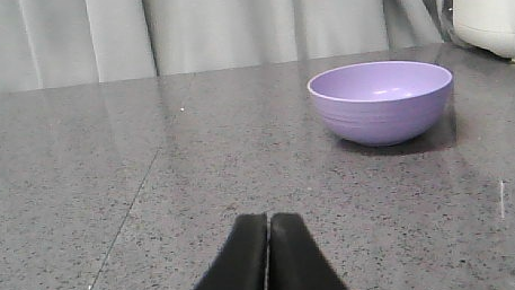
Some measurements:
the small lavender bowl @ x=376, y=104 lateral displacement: right: 9.3 centimetres
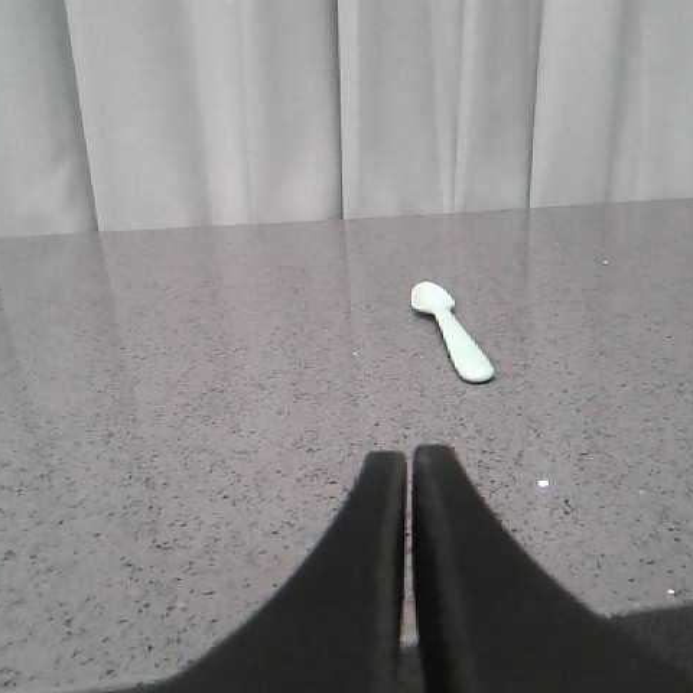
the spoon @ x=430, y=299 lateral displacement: right: 2.6 centimetres
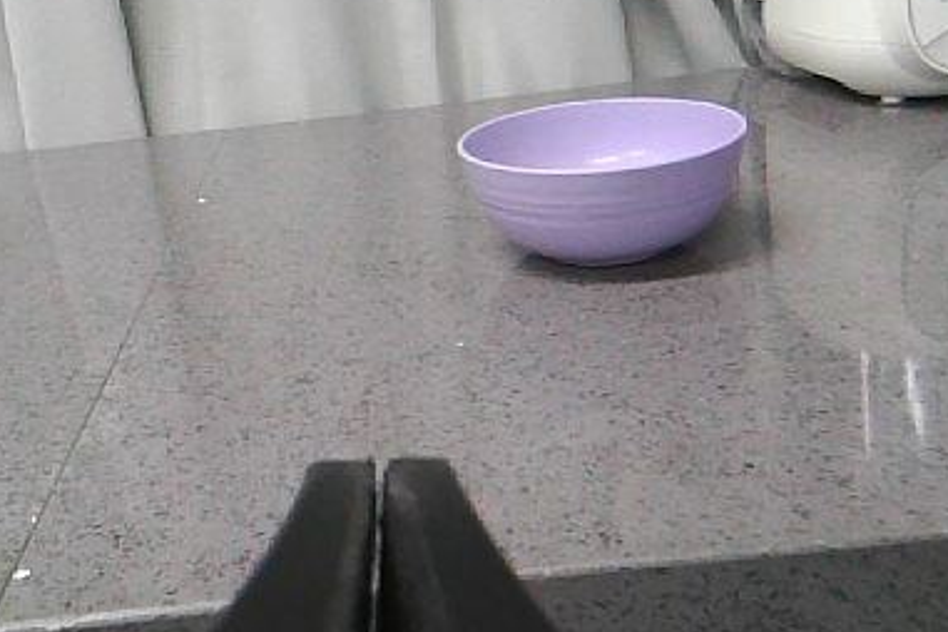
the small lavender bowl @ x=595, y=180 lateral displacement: right: 9.4 centimetres
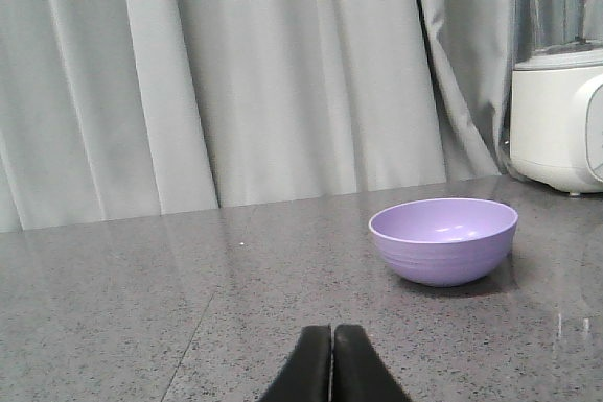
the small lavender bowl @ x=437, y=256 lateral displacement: right: 8.8 centimetres
